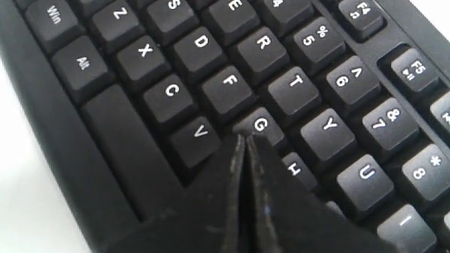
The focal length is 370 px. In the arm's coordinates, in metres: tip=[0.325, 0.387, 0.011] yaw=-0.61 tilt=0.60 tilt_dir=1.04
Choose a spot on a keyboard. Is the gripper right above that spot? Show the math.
Keyboard: at (226, 16)
Spot straight below the gripper: (245, 181)
Error right in the picture: about -0.007 m
Error up in the picture: about 0.059 m
Picture right, in the arm's axes = (cos(yaw), sin(yaw)) = (cos(-0.61), sin(-0.61)) = (0.820, -0.573)
Picture up, in the arm's axes = (-sin(yaw), cos(yaw)) = (0.573, 0.820)
Move = error right * picture right + error up * picture up = -0.007 * (0.820, -0.573) + 0.059 * (0.573, 0.820) = (0.028, 0.052) m
Target = tip + move = (0.325, 0.387) + (0.028, 0.052) = (0.353, 0.439) m
Distance to move = sqrt(0.028^2 + 0.052^2) = 0.059 m
Lined up (within 0.02 m)? 0.059 >= 0.02, so no
